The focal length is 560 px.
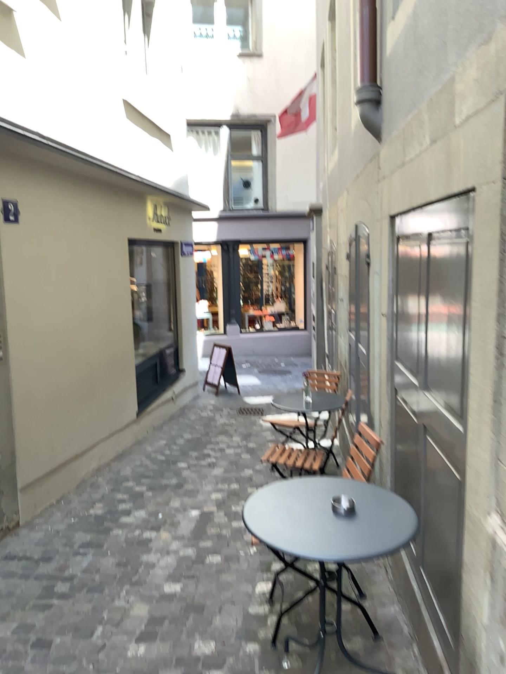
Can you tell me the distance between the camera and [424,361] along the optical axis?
2.20 meters

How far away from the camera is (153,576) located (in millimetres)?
3100

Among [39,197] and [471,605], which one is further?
[39,197]

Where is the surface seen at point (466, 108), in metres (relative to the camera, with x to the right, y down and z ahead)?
(0.59, -0.63, 1.57)

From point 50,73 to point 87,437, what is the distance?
9.51ft

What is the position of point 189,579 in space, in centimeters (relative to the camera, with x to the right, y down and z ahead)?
(-35, 132, 306)

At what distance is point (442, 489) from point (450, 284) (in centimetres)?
70

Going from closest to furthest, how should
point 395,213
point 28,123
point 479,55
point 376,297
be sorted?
1. point 479,55
2. point 395,213
3. point 376,297
4. point 28,123

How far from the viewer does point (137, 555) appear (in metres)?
3.36

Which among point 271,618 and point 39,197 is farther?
point 39,197

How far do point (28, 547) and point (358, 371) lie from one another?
8.84 feet

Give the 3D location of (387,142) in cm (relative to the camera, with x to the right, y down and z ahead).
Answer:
(65, -94, 275)

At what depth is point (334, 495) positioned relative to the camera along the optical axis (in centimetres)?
199

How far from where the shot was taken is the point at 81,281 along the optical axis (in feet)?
15.7

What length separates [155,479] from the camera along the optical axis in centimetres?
480

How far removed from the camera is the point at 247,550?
3369mm

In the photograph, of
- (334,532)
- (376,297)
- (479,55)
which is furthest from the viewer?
(376,297)

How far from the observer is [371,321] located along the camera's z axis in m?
3.25

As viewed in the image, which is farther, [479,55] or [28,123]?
[28,123]

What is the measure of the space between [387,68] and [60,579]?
312cm

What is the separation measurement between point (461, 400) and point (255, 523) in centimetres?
76

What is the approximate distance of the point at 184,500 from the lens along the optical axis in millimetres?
4301

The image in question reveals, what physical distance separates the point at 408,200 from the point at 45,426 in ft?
9.99
